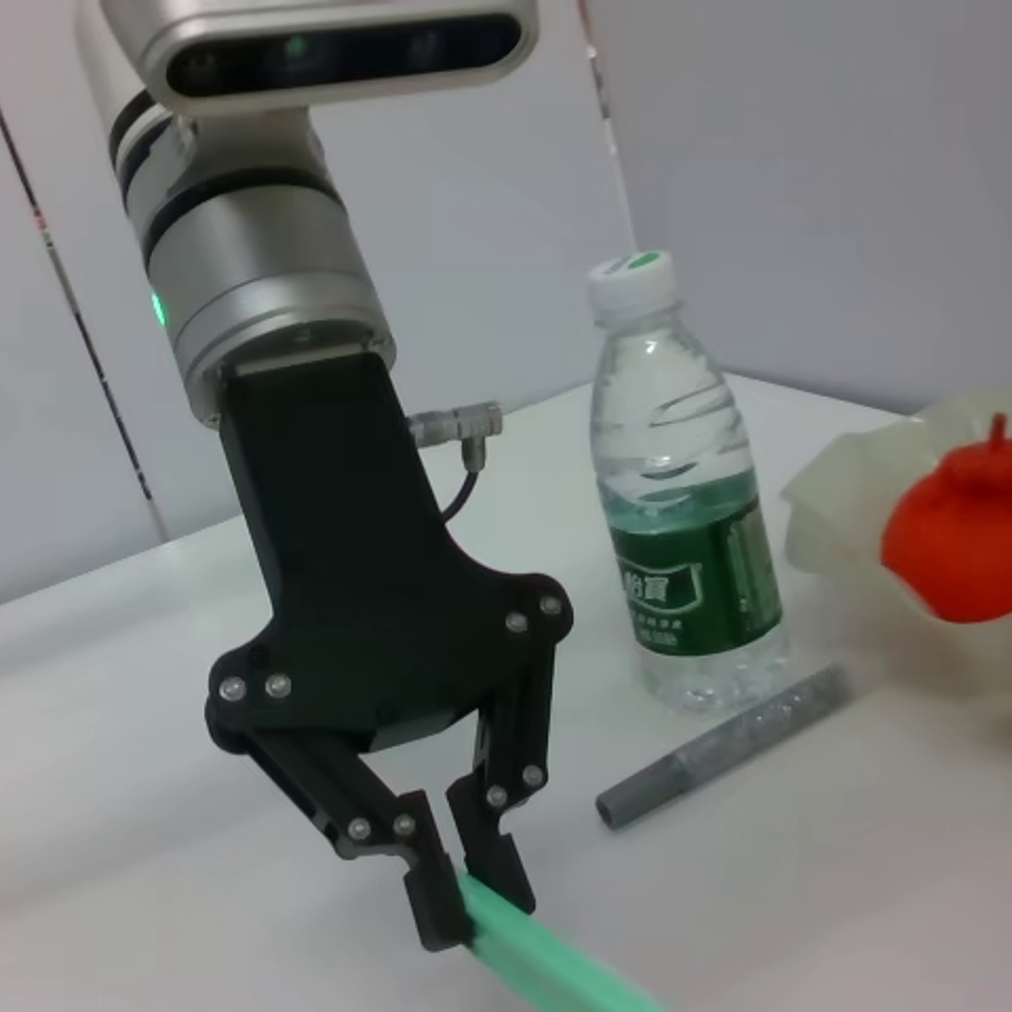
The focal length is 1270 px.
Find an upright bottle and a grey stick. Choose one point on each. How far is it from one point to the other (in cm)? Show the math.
Upright bottle: at (677, 517), depth ≈ 46.9 cm
Grey stick: at (719, 747), depth ≈ 46.0 cm
Gap across the image ≈ 8.4 cm
Depth gap = 46.9 − 46.0 = 0.9 cm
Distance = √(gap across the image² + depth gap²) = √(8.4² + 0.9²) = 8.4 cm
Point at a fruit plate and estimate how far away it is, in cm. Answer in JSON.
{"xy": [848, 496], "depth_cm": 54.9}
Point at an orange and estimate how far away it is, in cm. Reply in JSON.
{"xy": [996, 517], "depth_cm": 47.7}
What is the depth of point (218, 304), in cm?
32.4
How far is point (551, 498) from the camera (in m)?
0.770
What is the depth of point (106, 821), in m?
0.552
